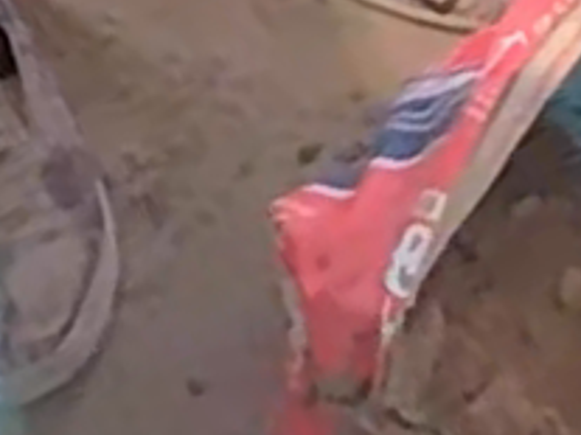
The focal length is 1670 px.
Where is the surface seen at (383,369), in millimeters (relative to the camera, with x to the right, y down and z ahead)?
(39, 63, 694)

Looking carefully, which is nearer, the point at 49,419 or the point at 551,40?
the point at 551,40

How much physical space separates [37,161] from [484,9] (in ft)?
0.899

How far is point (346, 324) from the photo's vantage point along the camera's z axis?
2.271ft

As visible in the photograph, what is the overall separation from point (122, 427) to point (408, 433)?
231 millimetres

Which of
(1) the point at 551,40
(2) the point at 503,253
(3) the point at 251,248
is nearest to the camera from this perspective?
(1) the point at 551,40

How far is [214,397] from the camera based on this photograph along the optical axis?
0.907 meters

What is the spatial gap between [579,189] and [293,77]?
21.0 centimetres

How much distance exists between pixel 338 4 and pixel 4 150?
21.5 centimetres

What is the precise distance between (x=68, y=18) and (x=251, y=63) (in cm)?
11.1

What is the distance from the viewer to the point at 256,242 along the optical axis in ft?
3.066

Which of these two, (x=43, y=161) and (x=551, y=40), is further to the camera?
(x=43, y=161)

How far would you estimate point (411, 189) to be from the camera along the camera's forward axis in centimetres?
75.8

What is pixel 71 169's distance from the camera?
95.5 centimetres

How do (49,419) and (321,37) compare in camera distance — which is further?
(321,37)

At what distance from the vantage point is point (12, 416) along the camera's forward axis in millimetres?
885

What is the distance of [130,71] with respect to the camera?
985 millimetres

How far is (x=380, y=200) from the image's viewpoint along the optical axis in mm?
758

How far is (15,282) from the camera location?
88.7 cm

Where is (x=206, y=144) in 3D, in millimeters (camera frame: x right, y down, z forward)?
(-48, -42, 963)

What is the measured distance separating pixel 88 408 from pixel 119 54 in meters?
0.219

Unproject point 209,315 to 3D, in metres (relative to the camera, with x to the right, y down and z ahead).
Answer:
(-0.045, 0.054, 0.921)

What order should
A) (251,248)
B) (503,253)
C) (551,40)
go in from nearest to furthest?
(551,40) → (503,253) → (251,248)
